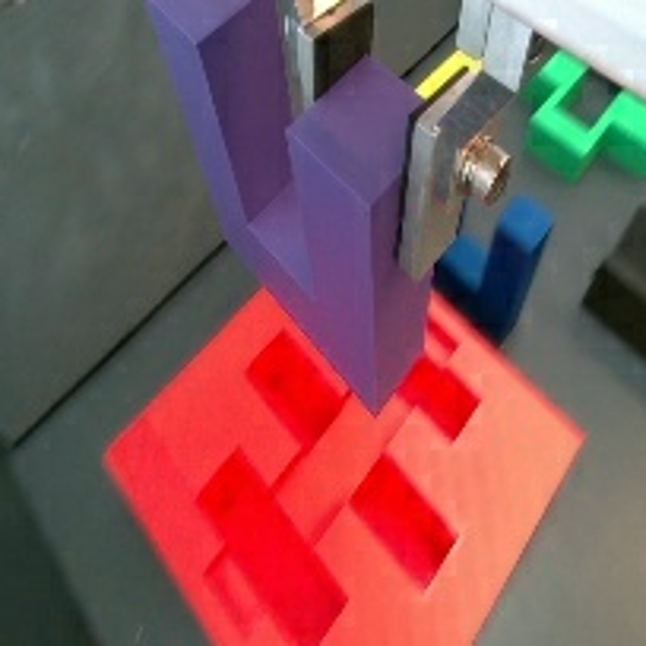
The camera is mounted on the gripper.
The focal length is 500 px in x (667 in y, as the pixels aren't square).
Q1. I want to know how far the spot at (267, 438) is from the camera.
A1. Roughly 0.340 meters.

Q2. How far off is the spot at (45, 530) from whoever took this picture?
A2. Roughly 0.377 meters.

Q3. How long would a straight line from the spot at (425, 153) to the spot at (45, 530) be?
A3. Roughly 0.378 meters.

